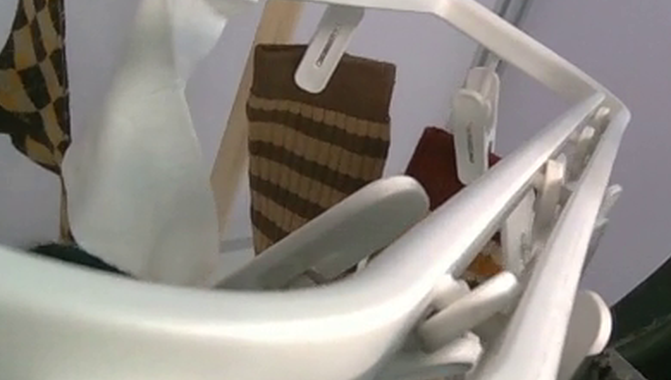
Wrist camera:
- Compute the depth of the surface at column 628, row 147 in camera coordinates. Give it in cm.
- 79.7 centimeters
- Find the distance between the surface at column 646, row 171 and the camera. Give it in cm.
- 78.1 centimeters
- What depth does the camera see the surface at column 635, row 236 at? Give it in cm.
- 79.9 centimeters
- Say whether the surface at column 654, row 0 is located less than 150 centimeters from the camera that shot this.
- Yes
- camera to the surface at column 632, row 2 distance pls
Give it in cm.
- 78.1 centimeters
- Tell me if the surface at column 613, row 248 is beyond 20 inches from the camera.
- Yes
